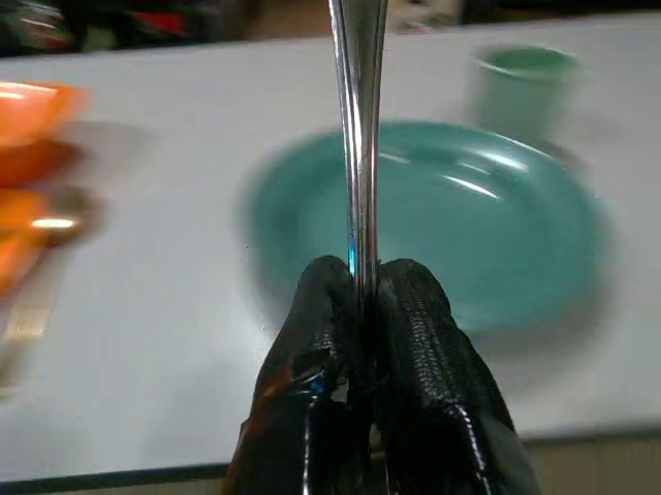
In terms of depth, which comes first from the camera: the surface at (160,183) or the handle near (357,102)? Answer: The nearer one is the handle near (357,102).
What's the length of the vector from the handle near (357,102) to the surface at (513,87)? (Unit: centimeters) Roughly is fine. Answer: approx 28 centimeters
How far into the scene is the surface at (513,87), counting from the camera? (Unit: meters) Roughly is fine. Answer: Somewhere near 0.32 meters.
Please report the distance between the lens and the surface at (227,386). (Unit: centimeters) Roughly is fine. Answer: Around 21 centimeters.
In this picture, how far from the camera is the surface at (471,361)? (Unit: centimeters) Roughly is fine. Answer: The depth is 6 centimeters.
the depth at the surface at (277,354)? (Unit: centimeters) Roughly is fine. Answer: Roughly 7 centimeters from the viewpoint.
